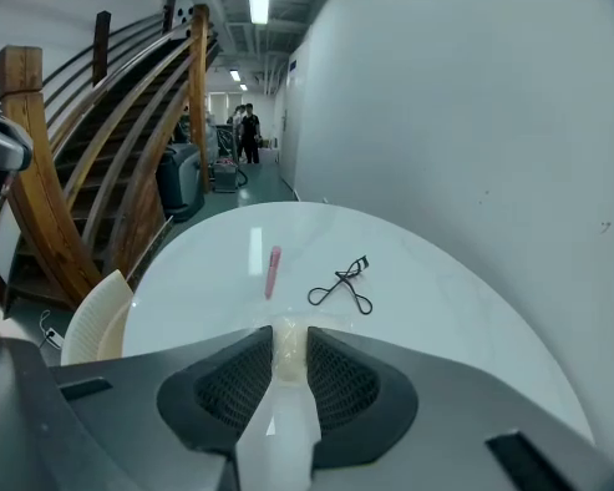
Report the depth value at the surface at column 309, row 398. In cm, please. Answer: About 15.3 centimetres.
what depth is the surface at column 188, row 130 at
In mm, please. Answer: About 1884 millimetres.
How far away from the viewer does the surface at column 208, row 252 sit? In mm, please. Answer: About 295 millimetres.
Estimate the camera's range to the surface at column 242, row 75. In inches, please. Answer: About 113.9 inches.
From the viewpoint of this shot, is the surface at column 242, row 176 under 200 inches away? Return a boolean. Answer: True
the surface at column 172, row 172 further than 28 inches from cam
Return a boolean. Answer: True
